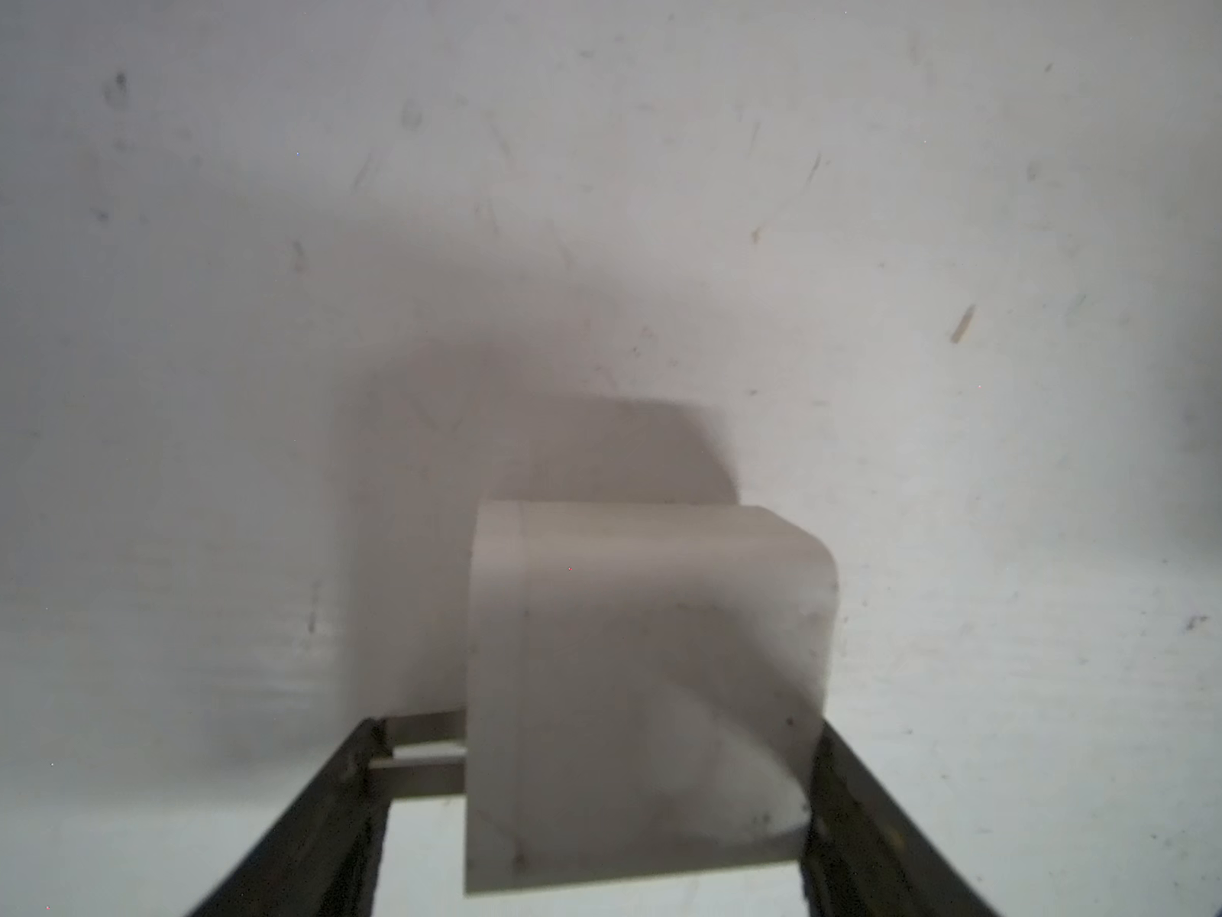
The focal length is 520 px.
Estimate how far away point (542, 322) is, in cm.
9.3
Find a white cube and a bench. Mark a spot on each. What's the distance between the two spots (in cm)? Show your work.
White cube: pixel (645, 698), depth ≈ 7.4 cm
Bench: pixel (163, 238), depth ≈ 8.2 cm
Gap in the image plane ≈ 10.0 cm
Depth gap = 8.2 − 7.4 = 0.8 cm
Total distance = √(gap in the image plane² + depth gap²) = √(10.0² + 0.8²) = 10.0 cm
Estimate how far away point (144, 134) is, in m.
0.08
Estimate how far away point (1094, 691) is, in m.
0.13
